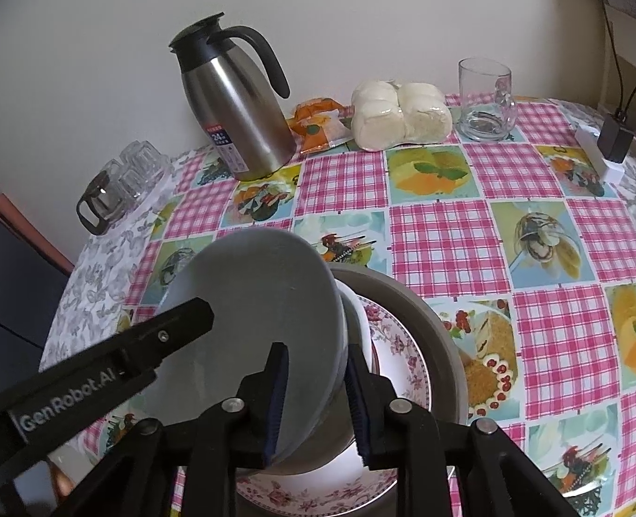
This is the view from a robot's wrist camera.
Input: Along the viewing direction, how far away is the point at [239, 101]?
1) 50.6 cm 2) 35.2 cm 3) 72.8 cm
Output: 2) 35.2 cm
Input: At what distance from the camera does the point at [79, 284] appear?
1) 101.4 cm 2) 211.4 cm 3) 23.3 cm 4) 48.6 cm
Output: 4) 48.6 cm
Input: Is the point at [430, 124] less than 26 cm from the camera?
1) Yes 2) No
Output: 2) No
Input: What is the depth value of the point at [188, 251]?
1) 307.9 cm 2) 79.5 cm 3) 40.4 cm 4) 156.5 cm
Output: 3) 40.4 cm
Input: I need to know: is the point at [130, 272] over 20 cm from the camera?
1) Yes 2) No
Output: 1) Yes
